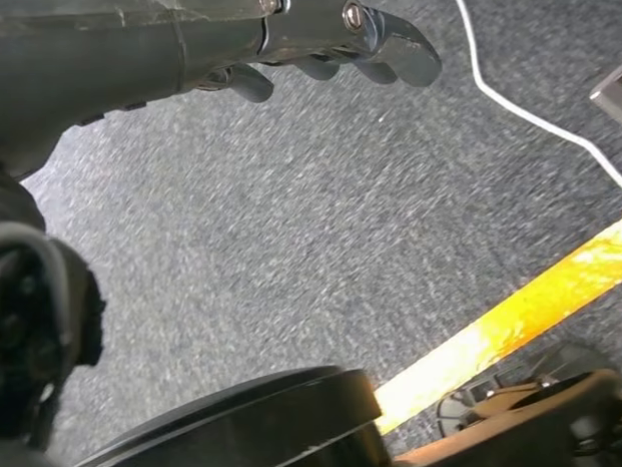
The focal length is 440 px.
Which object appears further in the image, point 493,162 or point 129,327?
point 129,327

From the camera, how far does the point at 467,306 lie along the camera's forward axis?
1.928 feet

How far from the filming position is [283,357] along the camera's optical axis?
0.812m

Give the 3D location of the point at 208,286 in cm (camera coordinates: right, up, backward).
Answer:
(-22.7, -11.8, -98.9)

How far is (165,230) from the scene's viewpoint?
3.690 feet

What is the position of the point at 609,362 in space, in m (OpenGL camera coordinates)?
(0.339, -0.146, -0.468)

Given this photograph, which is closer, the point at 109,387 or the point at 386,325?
the point at 386,325

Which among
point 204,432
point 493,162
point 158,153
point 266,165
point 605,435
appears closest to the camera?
point 204,432

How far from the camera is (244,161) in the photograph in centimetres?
93.8

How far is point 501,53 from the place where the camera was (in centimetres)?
59.6

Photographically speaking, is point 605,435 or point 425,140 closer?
point 605,435

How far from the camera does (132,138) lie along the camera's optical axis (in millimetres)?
1262

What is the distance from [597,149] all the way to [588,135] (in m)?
0.021

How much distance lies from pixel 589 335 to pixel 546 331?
0.047 m

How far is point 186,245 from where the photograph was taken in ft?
3.473

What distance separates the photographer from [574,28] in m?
0.541

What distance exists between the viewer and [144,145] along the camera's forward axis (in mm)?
1218

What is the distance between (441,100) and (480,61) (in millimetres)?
76

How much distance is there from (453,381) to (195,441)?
1.841 feet

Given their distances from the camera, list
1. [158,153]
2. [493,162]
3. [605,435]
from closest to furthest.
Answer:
[605,435], [493,162], [158,153]

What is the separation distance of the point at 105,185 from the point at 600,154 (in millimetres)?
1287

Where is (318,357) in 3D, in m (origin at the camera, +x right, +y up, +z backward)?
(0.013, -0.216, -0.758)

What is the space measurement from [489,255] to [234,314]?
54.7cm
